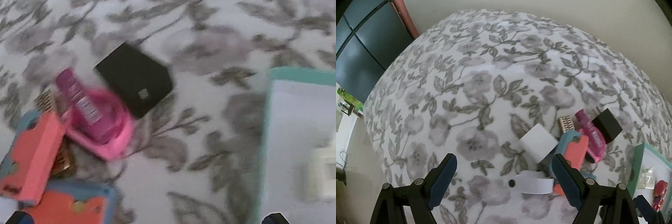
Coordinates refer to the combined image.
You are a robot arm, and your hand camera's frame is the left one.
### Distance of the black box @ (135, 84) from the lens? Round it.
Somewhere near 20 centimetres.

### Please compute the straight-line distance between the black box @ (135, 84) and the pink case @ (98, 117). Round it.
The distance is about 4 centimetres.

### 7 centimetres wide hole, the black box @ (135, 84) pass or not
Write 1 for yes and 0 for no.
1

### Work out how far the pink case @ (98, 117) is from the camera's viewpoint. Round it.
Somewhere near 20 centimetres.

